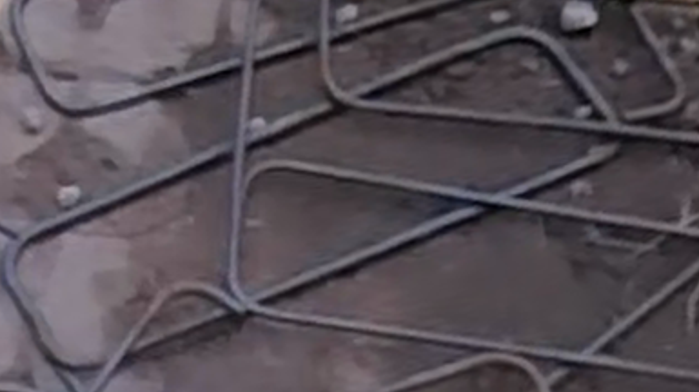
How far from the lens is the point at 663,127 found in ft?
2.705

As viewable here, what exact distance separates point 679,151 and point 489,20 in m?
0.131

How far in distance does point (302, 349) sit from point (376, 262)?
6.9 centimetres

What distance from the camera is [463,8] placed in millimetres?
857

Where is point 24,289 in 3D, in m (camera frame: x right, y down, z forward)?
(-0.164, 0.047, 0.720)

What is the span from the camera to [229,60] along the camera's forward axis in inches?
32.38

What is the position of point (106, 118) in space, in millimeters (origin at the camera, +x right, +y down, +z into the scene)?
(-134, -43, 795)

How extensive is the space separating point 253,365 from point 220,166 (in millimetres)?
119

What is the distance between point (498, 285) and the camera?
764 millimetres

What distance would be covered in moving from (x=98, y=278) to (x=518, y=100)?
10.19 inches

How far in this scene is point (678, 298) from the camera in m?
0.772

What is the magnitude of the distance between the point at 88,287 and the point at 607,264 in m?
0.272

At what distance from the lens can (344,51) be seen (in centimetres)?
83.6

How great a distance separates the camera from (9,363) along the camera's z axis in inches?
27.41

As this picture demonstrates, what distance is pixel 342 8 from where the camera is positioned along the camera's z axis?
848 millimetres

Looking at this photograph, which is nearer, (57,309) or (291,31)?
(57,309)

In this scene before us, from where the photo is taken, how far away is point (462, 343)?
28.43 inches

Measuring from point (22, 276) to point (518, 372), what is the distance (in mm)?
252

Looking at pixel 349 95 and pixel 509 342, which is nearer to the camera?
pixel 509 342

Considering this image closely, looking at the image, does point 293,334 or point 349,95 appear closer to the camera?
point 293,334

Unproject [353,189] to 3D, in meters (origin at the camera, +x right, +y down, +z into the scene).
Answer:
(0.002, -0.003, 0.784)
